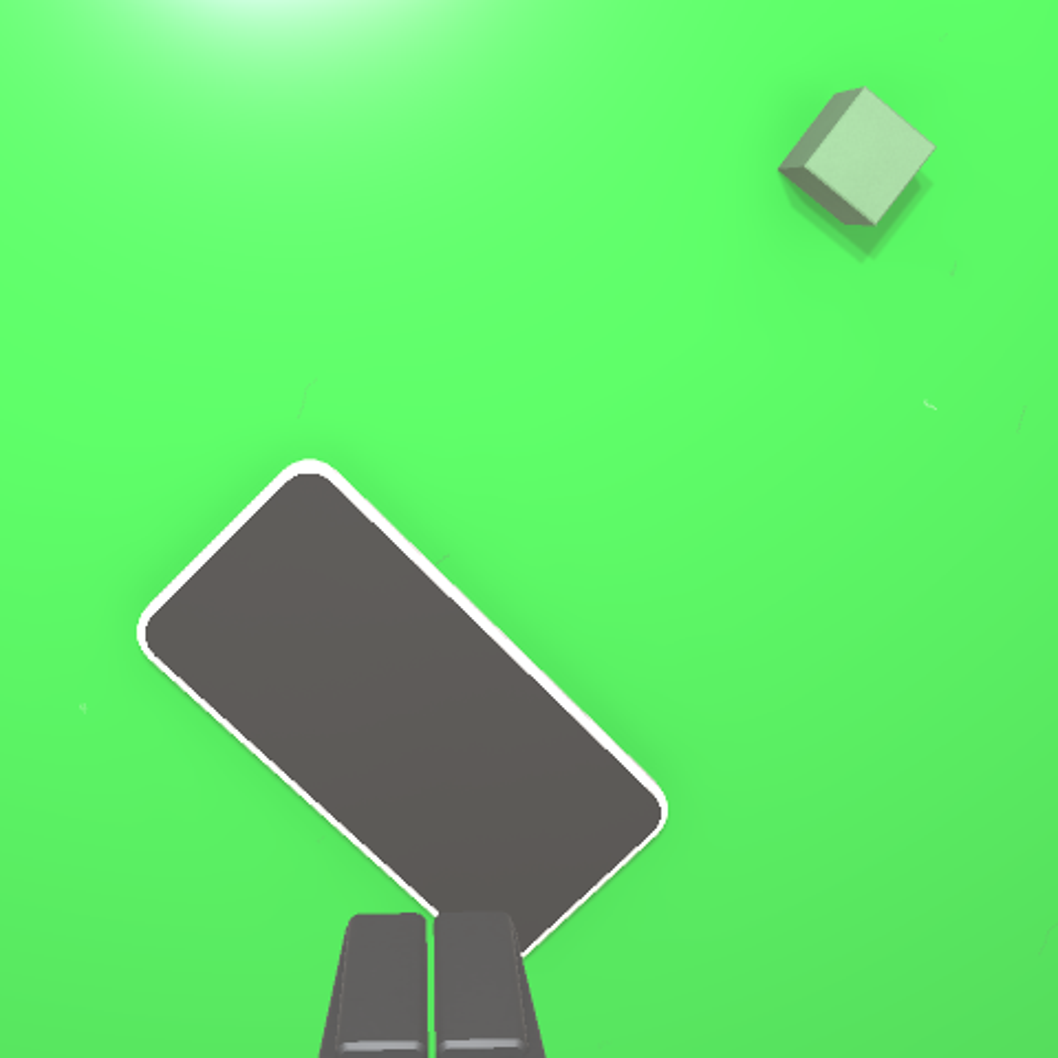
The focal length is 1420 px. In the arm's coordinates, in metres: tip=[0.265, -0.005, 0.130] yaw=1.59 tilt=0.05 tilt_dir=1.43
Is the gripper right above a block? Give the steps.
Block: pixel (856, 157)
Going straight down, the gripper lands at: (384, 554)
Error right in the image ≈ 0.113 m
Error up in the image ≈ 0.098 m
Image right, in the arm's axes = (cos(yaw), sin(yaw)) = (cos(1.59), sin(1.59)) = (-0.019, 1.000)
Image up, in the arm's axes = (-sin(yaw), cos(yaw)) = (-1.000, -0.019)
Move = error right * image right + error up * image up = 0.113 * (-0.019, 1.000) + 0.098 * (-1.000, -0.019) = (-0.100, 0.111) m
Goal = tip + move = (0.265, -0.005) + (-0.100, 0.111) = (0.165, 0.106) m
Distance to move = sqrt((-0.100)^2 + 0.111^2) = 0.149 m
Lined up (within 0.02 m)? 0.149 >= 0.02, so no
